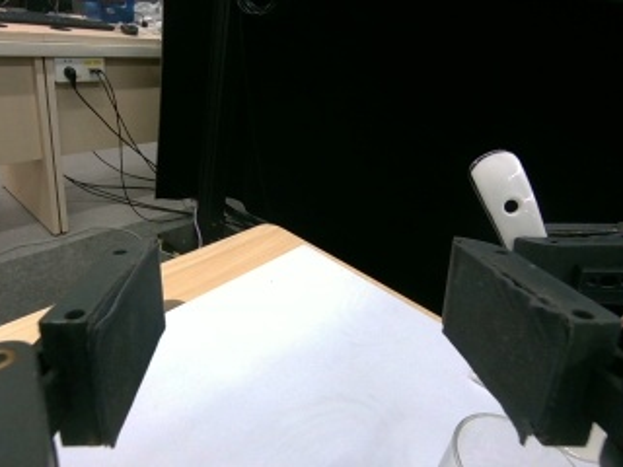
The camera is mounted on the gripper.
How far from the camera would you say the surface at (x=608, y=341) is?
~6.4 centimeters
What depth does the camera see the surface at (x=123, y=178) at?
~212.4 centimeters
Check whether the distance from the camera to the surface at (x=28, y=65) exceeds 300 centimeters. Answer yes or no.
no
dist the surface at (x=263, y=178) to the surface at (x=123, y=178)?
~98.9 centimeters
